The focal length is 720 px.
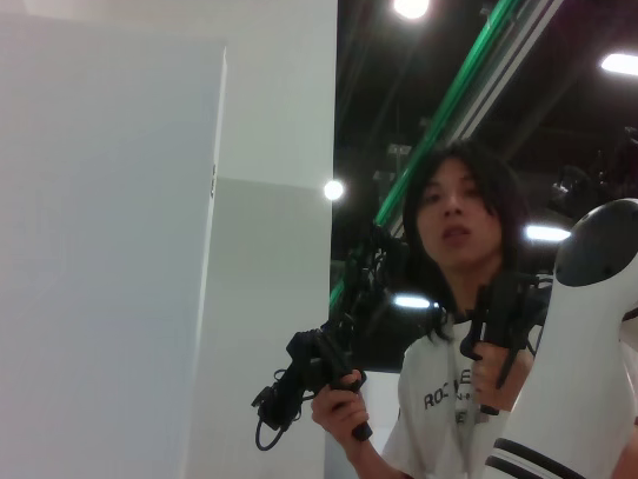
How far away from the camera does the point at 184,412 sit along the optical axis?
0.779 meters

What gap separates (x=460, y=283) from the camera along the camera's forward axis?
1.262 meters

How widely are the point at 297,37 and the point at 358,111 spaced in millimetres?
4372

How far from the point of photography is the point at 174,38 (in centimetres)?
99.3

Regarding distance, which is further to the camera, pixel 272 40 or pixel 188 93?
pixel 272 40

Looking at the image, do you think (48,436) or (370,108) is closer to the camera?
(48,436)

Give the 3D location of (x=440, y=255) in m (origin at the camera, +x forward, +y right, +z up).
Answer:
(1.261, 0.213, -0.029)

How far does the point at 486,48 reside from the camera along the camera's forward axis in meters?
5.209

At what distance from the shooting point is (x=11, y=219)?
81.7cm

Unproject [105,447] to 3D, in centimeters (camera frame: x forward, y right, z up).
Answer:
(74.3, -22.2, -21.7)

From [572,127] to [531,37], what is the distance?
1.976 meters

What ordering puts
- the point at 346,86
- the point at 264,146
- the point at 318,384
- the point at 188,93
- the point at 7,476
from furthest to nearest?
1. the point at 346,86
2. the point at 264,146
3. the point at 318,384
4. the point at 188,93
5. the point at 7,476

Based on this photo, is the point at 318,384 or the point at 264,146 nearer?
the point at 318,384

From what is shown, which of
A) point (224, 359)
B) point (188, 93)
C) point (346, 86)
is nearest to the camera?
point (188, 93)

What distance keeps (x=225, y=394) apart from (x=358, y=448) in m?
1.000

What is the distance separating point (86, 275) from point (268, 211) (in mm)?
1589

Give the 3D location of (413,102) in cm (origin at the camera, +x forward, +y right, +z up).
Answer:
(684.7, 89.4, 129.2)

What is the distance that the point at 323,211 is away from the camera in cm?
243.7

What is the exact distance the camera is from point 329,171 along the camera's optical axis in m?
2.509

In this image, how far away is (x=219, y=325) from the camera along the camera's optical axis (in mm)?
2178

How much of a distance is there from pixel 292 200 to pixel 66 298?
1656mm

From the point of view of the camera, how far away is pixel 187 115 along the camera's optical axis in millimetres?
939

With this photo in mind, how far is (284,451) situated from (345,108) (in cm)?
545.6
